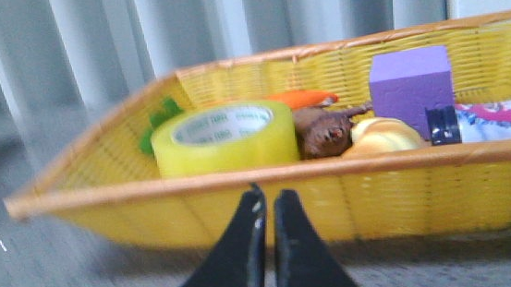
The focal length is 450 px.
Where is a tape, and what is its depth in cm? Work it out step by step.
Pixel: (189, 149)
Opposite edges: (153, 147), (294, 128)
Apparent size = sqrt((294 - 153)**2 + (147 - 128)**2) = 142 px
Real size ~ 10.7 cm
Distance = focal length * real size / apparent size = 450 * 10.7 / 142 = 33.9 cm
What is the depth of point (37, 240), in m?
0.362
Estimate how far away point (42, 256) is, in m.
0.339
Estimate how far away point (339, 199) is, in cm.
24.3
